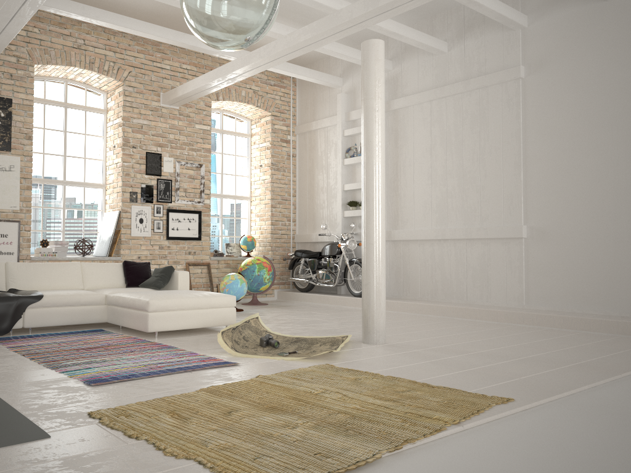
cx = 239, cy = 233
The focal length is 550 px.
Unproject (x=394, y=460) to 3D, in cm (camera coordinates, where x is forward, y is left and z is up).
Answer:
(244, -69, -101)

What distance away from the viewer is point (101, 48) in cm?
888

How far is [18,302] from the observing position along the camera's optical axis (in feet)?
19.6

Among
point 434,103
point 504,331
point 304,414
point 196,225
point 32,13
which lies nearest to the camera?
point 304,414

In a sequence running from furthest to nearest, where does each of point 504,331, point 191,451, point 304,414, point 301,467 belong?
point 504,331, point 304,414, point 191,451, point 301,467

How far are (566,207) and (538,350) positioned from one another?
9.31ft

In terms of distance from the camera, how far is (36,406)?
3198 mm

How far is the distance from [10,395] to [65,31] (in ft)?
21.9

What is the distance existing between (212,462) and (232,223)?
893 centimetres

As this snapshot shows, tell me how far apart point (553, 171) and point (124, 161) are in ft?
20.8

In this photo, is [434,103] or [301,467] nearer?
[301,467]

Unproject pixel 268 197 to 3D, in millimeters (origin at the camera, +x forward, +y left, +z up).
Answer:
(10992, -572, 727)

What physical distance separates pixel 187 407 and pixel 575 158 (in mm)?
6435

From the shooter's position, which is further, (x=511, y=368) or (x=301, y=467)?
(x=511, y=368)

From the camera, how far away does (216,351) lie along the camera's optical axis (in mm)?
5036

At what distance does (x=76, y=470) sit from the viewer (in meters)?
2.26

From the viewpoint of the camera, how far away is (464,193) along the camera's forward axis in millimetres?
8362

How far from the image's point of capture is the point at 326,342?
5492 millimetres

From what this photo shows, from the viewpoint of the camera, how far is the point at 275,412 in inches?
122

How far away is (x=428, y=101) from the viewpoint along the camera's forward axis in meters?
8.87

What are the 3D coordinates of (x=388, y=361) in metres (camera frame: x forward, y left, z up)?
(4.61, -1.25, -1.08)

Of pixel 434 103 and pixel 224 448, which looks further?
pixel 434 103

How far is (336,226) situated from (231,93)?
10.6 feet
